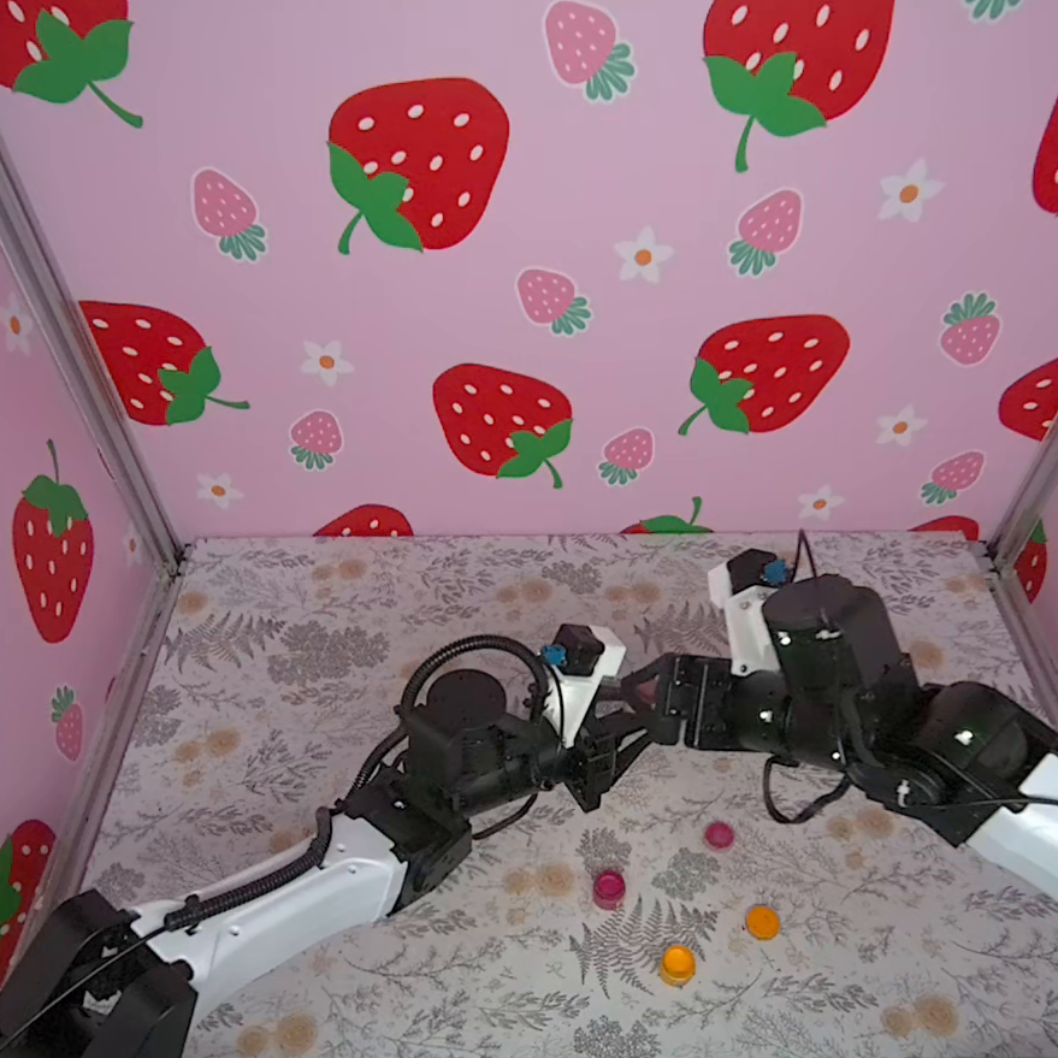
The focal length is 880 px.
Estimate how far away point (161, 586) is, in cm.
125.8
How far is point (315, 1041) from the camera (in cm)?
83.0
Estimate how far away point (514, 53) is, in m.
0.813
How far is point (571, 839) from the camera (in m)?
0.960
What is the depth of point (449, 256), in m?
0.957
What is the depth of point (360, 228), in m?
0.933
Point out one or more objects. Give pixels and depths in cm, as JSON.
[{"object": "orange paint jar", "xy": [680, 962], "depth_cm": 85.8}]
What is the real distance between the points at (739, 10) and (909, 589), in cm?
72.4
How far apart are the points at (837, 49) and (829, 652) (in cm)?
62.5
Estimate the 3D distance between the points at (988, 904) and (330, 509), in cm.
93.4
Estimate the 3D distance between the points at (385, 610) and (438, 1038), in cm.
54.3
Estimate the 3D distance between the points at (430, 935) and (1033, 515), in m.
0.966
